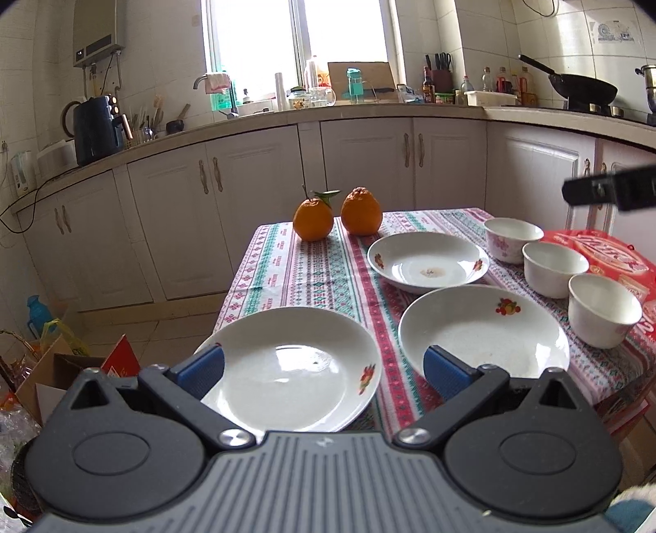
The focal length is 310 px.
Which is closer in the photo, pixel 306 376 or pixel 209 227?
pixel 306 376

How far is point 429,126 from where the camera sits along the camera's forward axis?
1115mm

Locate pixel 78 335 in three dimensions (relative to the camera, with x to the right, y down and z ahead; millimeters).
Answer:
(-1339, 327, 1237)

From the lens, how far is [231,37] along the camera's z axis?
1.300m

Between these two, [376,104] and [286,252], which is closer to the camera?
[286,252]

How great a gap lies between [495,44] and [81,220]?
2329 mm

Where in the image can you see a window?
[296, 37]

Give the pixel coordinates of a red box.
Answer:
(606, 253)

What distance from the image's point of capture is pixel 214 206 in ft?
3.875

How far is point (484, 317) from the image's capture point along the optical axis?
321 millimetres

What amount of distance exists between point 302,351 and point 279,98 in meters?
1.460

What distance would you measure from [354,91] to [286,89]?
0.401 metres

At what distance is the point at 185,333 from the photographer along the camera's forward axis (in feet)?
4.257

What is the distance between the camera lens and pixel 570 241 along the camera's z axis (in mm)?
514

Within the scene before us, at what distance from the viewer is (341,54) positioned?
1424 millimetres

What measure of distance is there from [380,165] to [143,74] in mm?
1424

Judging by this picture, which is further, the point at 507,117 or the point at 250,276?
the point at 507,117

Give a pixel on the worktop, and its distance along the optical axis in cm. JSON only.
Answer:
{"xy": [287, 262], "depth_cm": 52.2}

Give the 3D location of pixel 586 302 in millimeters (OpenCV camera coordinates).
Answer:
(336, 35, 283)

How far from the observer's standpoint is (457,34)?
1.123 metres
